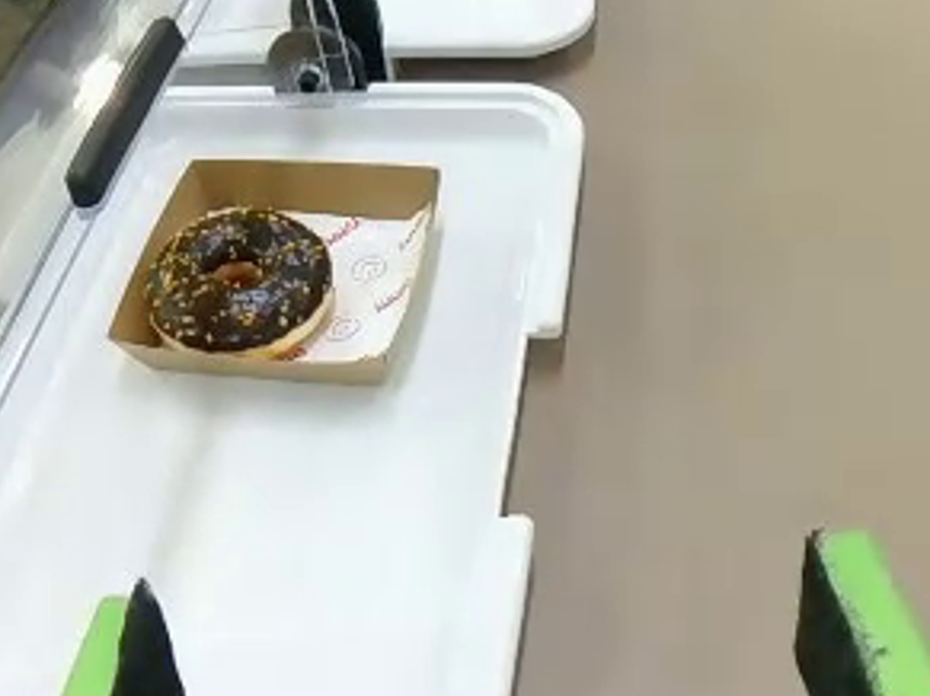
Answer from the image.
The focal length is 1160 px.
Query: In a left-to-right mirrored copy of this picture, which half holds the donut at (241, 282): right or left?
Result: right
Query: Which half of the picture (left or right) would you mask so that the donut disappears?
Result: left
